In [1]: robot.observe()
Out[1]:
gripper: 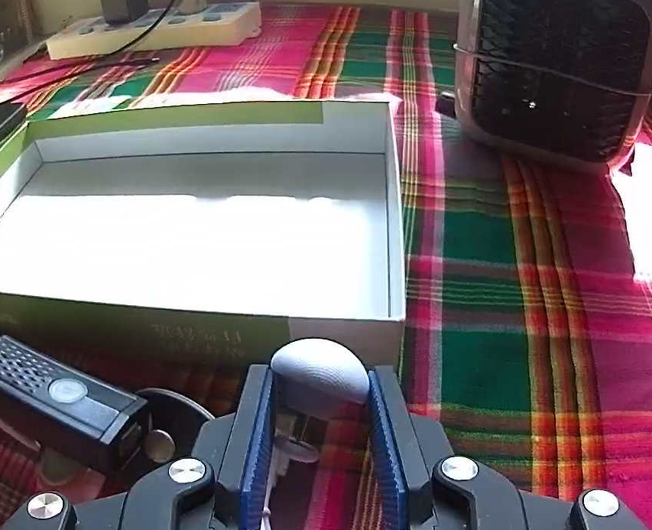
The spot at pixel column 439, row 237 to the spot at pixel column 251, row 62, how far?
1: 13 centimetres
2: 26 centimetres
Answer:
2: 26 centimetres
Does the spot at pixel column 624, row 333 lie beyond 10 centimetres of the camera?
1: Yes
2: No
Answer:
1: Yes
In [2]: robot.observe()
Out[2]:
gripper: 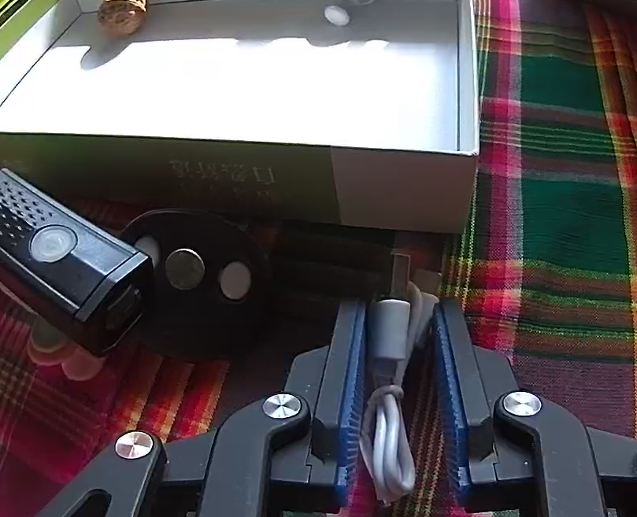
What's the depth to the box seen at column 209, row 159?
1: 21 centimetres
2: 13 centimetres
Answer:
2: 13 centimetres
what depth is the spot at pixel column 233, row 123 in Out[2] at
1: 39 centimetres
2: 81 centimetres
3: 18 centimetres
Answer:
3: 18 centimetres
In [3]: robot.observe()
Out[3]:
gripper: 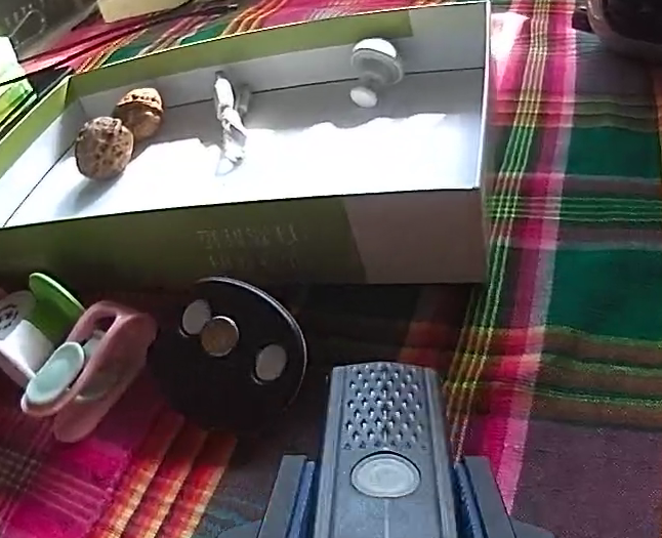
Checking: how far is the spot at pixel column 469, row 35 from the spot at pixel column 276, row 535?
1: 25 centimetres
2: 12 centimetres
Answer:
1: 25 centimetres
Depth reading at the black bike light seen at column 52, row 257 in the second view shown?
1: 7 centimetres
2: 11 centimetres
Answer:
2: 11 centimetres
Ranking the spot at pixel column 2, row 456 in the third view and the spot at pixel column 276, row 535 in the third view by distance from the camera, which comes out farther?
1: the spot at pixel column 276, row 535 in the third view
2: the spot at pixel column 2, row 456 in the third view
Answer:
2: the spot at pixel column 2, row 456 in the third view
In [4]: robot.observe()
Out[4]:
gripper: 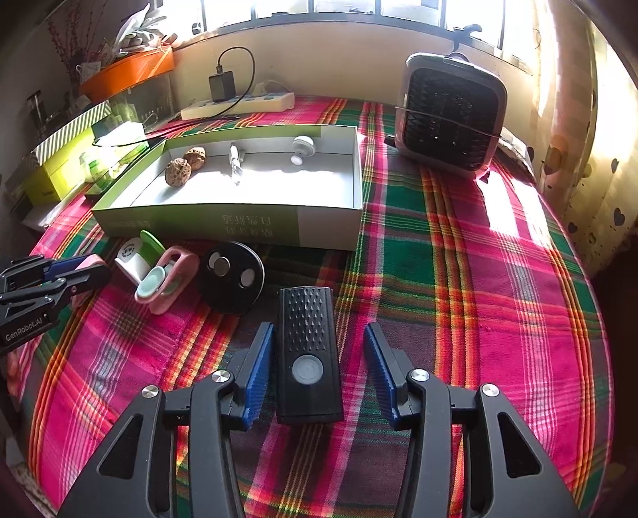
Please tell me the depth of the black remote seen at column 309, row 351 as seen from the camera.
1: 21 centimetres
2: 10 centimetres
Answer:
2: 10 centimetres
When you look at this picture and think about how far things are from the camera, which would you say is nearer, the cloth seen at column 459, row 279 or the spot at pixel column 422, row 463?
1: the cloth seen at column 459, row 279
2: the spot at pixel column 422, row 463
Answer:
2: the spot at pixel column 422, row 463
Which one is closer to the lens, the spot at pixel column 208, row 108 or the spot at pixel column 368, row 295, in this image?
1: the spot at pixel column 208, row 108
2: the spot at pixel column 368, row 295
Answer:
2: the spot at pixel column 368, row 295
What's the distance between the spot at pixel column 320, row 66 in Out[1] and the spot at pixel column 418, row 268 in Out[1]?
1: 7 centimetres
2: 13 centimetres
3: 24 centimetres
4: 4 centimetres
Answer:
3: 24 centimetres
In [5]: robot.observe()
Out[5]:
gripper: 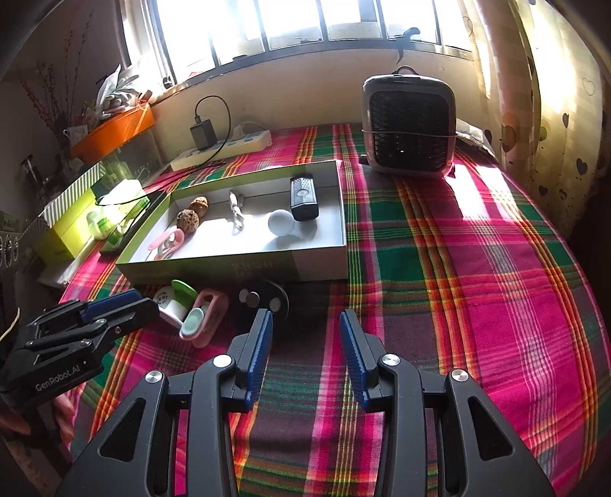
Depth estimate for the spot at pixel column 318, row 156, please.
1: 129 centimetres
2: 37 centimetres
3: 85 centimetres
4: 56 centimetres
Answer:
2: 37 centimetres
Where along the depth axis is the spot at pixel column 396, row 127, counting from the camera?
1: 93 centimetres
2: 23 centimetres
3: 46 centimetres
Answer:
2: 23 centimetres
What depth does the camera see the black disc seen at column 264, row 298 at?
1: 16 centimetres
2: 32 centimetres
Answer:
1: 16 centimetres
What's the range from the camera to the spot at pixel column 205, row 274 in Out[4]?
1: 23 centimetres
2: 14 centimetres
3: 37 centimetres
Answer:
2: 14 centimetres
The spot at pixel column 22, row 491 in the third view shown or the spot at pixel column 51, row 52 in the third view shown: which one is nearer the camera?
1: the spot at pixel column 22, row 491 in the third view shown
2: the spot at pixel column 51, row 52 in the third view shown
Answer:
1: the spot at pixel column 22, row 491 in the third view shown
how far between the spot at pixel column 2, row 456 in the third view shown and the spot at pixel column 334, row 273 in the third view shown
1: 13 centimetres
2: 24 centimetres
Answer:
1: 13 centimetres
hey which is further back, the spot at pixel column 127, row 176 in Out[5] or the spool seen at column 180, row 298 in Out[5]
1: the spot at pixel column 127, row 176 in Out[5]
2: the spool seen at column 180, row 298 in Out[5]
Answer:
1: the spot at pixel column 127, row 176 in Out[5]
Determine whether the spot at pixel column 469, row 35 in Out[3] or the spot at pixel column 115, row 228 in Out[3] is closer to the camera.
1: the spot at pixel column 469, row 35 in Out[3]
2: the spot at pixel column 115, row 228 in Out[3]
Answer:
2: the spot at pixel column 115, row 228 in Out[3]
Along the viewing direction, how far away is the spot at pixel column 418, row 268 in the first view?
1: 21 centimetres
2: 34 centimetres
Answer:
1: 21 centimetres
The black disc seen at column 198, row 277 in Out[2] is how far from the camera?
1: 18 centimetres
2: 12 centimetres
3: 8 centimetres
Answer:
2: 12 centimetres
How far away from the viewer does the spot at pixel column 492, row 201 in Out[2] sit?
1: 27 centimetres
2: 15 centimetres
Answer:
2: 15 centimetres
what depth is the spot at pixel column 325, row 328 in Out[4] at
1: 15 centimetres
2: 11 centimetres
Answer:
2: 11 centimetres
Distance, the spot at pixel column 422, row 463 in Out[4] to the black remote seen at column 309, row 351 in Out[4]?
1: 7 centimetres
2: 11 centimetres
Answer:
1: 7 centimetres
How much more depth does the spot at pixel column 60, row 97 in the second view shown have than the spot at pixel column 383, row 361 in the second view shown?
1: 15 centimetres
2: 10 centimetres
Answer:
2: 10 centimetres
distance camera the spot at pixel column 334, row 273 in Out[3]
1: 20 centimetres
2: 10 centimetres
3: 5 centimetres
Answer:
1: 20 centimetres
